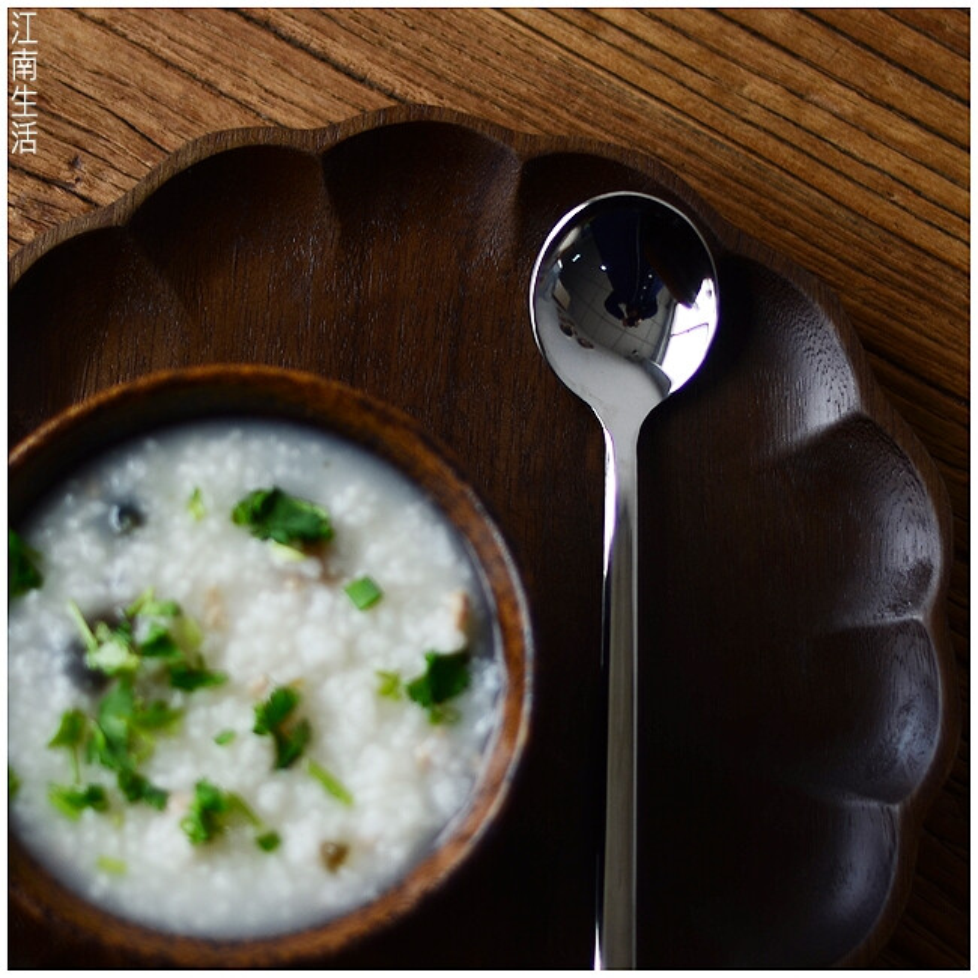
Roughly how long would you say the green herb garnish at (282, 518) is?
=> 0.8 inches
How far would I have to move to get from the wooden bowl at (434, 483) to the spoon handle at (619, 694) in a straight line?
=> 2.3 inches
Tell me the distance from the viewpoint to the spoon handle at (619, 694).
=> 14.5 inches
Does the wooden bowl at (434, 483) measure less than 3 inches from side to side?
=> Nope
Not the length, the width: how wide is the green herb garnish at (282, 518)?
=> 0.4 inches
